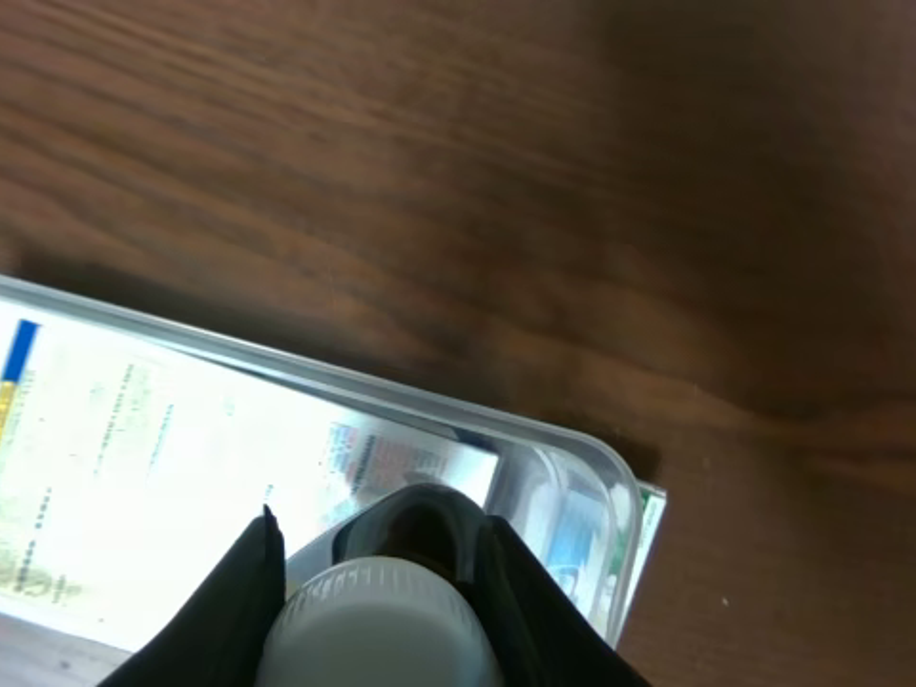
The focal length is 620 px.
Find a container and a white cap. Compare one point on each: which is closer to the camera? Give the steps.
Container: pixel (563, 489), depth ≈ 21.6 cm
White cap: pixel (376, 628), depth ≈ 7.3 cm
Depths: 7.3 < 21.6
Closer to the camera: white cap
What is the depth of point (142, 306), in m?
0.234
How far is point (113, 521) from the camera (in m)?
0.213
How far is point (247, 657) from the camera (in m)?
0.072
